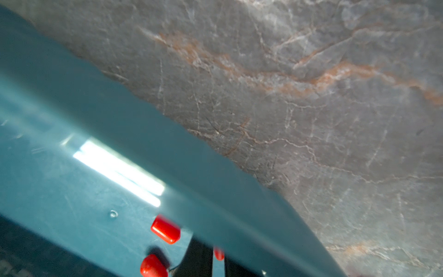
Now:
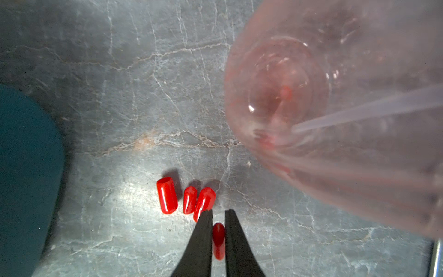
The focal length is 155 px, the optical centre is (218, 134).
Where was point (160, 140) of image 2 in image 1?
[373, 250]
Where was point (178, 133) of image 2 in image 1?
[392, 249]
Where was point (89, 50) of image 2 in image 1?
[348, 157]
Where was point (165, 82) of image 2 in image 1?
[406, 202]
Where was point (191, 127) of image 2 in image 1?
[408, 246]
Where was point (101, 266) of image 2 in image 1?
out of view
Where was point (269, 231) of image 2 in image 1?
out of view
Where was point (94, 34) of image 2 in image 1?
[361, 143]
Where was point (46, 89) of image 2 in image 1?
[287, 184]
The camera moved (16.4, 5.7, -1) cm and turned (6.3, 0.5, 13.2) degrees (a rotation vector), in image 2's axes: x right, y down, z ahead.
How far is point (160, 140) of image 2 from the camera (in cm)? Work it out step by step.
Same point in image 1: (373, 250)
Lens distortion: small, but non-square pixels can throw off triangulation
Depth by eye ≈ 11.2 cm
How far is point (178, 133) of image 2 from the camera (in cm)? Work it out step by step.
Same point in image 1: (392, 249)
Lens distortion: small, but non-square pixels can throw off triangulation
Depth by eye ≈ 11.2 cm
